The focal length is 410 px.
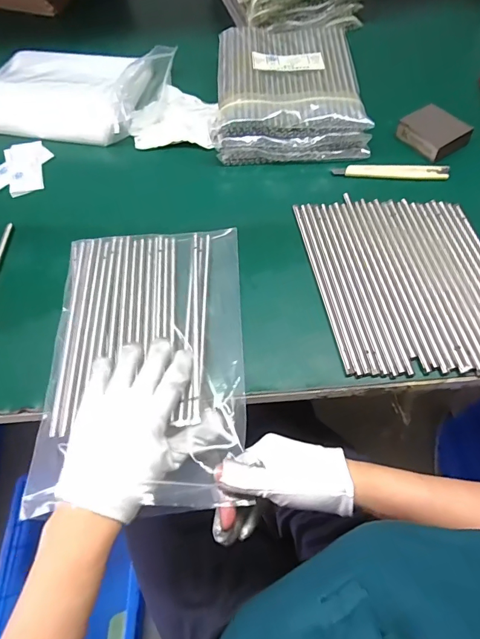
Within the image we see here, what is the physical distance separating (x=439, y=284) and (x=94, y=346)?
36.5 centimetres

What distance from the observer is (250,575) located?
491mm

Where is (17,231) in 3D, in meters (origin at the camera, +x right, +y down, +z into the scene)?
(-0.273, -0.108, 0.505)

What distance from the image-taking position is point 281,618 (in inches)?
9.74

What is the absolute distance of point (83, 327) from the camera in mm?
422

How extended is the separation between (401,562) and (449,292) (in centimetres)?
28.9

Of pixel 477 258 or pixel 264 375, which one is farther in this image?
pixel 477 258

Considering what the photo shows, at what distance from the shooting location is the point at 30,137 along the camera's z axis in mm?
576

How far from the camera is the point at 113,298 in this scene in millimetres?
442

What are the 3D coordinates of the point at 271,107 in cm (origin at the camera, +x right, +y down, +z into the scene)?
(4.0, -26.4, 51.4)

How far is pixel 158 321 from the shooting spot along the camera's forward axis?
1.416 ft

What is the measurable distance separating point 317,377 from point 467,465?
0.792 meters

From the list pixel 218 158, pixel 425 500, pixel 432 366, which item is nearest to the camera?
pixel 425 500

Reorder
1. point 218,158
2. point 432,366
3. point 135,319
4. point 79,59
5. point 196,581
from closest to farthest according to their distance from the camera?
point 432,366 → point 135,319 → point 196,581 → point 218,158 → point 79,59

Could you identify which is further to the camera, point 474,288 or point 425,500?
point 474,288

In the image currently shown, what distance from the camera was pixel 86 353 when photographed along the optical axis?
0.409 meters

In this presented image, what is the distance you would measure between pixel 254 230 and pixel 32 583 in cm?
38.9

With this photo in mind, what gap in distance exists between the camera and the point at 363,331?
41.6cm

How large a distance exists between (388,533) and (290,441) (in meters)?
0.115

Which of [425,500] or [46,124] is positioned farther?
[46,124]

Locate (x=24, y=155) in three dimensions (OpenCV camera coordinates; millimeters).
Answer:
(-296, -225, 566)

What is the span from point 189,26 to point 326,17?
329mm

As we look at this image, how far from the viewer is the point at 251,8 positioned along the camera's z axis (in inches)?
23.32
